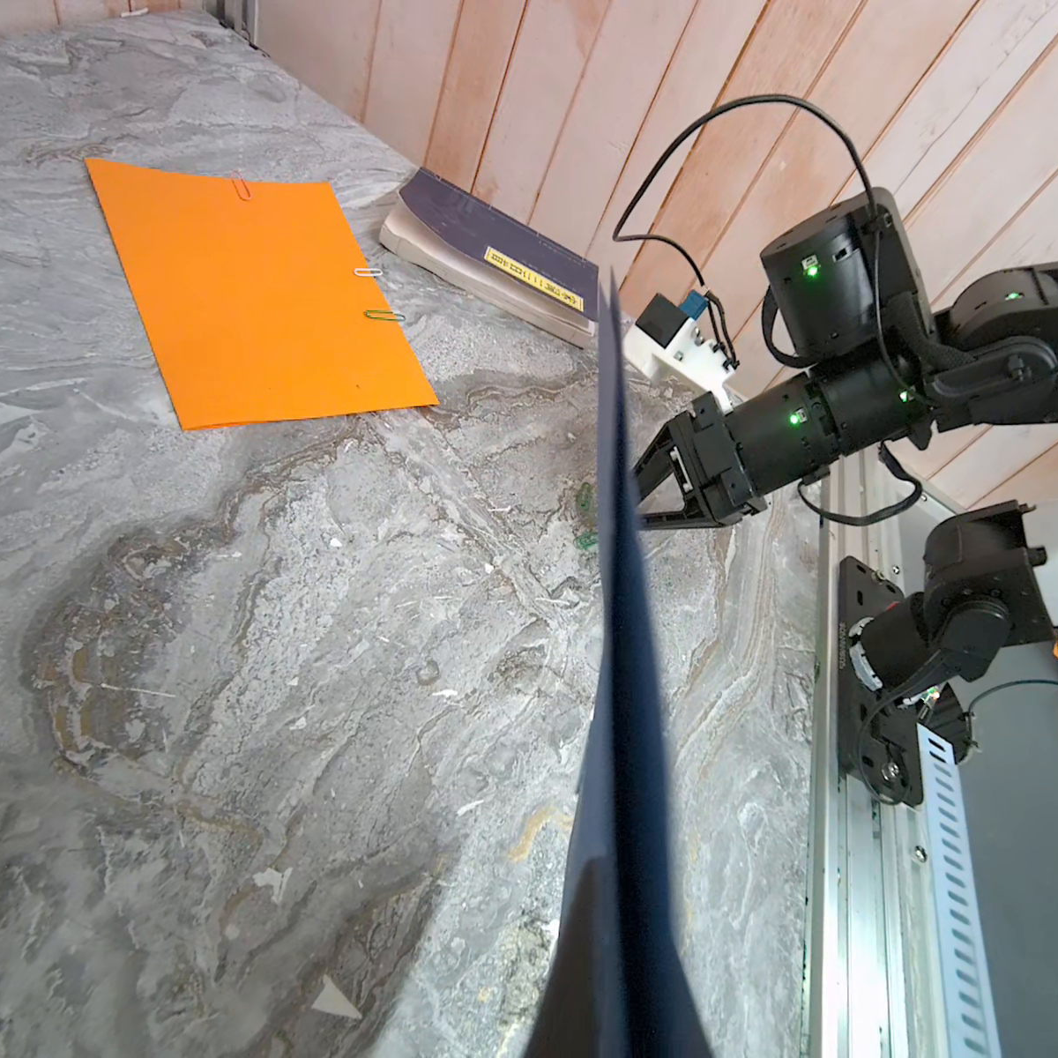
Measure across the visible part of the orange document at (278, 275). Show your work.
True size ≈ 15.6 cm
Edges: (144, 324), (358, 246)
Apparent size = √((358 - 144)² + (324 - 246)²) = 228 px
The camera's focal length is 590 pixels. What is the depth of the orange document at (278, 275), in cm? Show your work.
Depth = focal length × true size / apparent size = 590 × 15.6 / 228 = 40.4 cm
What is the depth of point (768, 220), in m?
0.576
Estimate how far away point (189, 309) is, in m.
0.354
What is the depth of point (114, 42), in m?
0.446
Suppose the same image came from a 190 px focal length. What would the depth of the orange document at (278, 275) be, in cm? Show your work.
Depth = focal length × true size / apparent size = 190 × 15.6 / 228 = 13.0 cm
